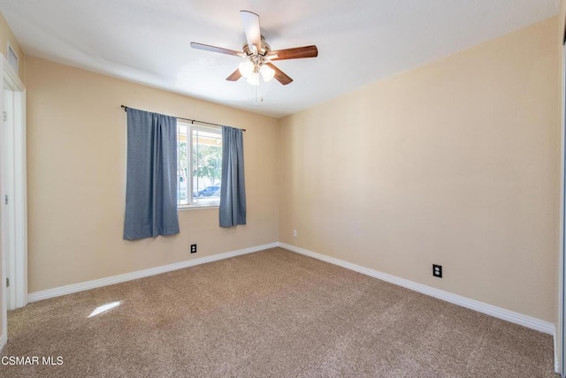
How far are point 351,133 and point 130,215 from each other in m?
3.10

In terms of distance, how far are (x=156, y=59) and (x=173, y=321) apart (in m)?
2.57

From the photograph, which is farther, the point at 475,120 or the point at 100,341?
the point at 475,120

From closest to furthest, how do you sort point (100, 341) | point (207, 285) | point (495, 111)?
point (100, 341) → point (495, 111) → point (207, 285)

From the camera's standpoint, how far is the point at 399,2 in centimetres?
171

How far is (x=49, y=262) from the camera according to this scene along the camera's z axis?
2.52 m

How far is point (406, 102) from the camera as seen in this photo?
108 inches

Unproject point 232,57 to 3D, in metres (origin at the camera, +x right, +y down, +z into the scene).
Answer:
(-0.52, -1.34, 2.42)

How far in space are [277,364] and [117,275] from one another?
7.83 feet

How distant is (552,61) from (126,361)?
12.8ft

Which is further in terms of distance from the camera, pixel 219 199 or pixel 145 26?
pixel 219 199

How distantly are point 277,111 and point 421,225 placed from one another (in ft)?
9.37

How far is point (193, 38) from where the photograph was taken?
2.13 meters

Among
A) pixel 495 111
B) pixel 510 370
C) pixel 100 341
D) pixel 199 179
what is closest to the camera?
pixel 510 370

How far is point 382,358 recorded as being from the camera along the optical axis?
5.39 feet

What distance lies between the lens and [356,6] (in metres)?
1.76

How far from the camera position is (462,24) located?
1944mm

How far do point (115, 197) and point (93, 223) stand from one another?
0.37 m

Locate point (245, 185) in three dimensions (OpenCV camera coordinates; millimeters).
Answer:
(-655, -69, 4129)

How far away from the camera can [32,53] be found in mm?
2375

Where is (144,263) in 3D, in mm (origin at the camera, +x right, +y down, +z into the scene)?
(-1825, 986, 3127)

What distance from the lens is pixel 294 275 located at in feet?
10.3

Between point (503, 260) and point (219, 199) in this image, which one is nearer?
point (503, 260)
